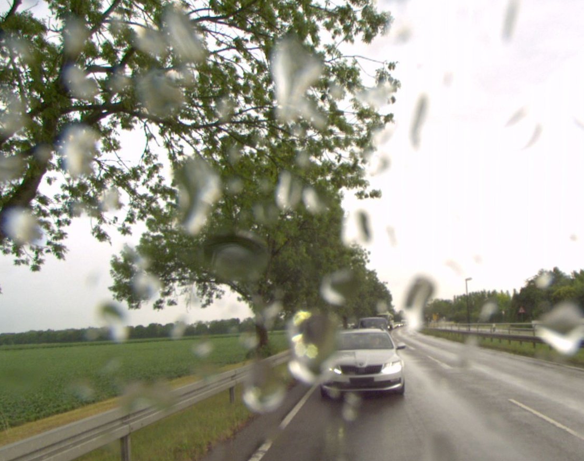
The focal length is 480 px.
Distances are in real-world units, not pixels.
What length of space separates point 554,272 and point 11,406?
2463 inches

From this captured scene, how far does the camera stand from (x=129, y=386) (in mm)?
23999

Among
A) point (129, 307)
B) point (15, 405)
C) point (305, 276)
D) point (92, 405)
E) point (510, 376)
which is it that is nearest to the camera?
point (510, 376)

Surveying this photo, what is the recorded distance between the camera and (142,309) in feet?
81.9

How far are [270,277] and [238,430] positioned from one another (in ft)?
63.1

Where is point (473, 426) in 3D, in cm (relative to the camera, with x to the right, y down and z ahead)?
(281, 299, 666)

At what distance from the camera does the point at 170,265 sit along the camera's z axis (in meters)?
25.7

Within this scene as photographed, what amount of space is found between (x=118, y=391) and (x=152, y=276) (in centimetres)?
598

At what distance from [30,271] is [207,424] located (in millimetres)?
7811

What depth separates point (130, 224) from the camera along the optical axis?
12646 millimetres

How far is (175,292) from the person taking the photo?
28.8 meters

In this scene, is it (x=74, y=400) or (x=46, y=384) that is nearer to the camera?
(x=74, y=400)

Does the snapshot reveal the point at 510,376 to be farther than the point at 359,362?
Yes

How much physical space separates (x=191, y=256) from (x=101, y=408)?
327 inches

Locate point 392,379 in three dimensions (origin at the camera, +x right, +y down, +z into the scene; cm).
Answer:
(209, 302, 926)

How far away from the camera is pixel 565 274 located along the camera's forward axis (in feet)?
198

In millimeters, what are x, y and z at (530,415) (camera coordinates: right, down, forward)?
(4067, 3082, 7235)

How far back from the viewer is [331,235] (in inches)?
1025

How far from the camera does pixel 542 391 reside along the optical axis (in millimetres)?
9546

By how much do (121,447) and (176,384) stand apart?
19598 mm

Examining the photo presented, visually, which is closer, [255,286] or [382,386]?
[382,386]

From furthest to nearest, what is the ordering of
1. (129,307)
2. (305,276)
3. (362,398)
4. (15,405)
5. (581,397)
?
(305,276)
(129,307)
(15,405)
(362,398)
(581,397)

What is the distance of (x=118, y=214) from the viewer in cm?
1282
